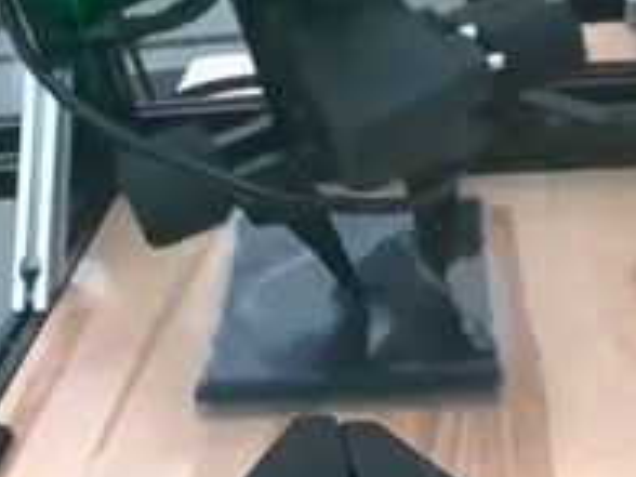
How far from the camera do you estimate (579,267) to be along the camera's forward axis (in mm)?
471

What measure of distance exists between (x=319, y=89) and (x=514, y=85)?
0.296 feet

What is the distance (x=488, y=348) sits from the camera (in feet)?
1.397

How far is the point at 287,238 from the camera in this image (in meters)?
0.517

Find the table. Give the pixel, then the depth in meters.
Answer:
(121, 449), 0.408 meters

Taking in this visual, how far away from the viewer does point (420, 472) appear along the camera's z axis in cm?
8.9

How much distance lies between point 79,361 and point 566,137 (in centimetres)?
26.3

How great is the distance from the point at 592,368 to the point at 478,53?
136 mm

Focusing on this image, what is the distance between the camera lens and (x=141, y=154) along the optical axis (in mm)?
396

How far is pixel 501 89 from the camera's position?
40.8 cm

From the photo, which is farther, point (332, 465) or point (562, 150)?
point (562, 150)

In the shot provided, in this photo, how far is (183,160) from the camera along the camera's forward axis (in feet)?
1.274

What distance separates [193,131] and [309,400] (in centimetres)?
11.6

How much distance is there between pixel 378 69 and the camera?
359 millimetres

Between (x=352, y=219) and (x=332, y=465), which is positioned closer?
(x=332, y=465)

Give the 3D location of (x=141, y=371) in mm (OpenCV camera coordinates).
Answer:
(-77, 58, 448)

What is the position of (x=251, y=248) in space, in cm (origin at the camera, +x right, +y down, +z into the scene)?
(-3.4, 0.5, 51.3)
